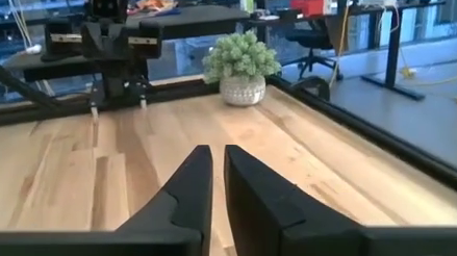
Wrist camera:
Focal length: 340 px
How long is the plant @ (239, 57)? 143 millimeters
